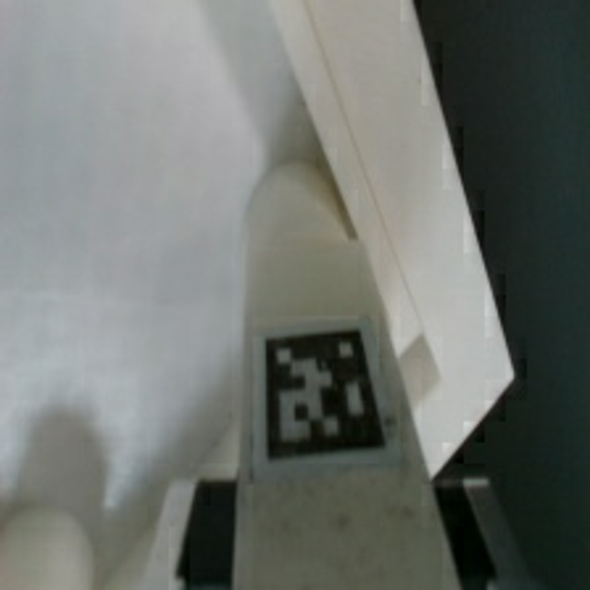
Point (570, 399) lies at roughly 191 millimeters from the camera.
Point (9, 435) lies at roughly 144 millimeters from the camera.
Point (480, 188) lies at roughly 151 millimeters from the camera.
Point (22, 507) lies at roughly 153 millimeters from the camera.
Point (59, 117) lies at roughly 118 millimeters from the camera.
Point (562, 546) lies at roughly 223 millimeters from the camera.
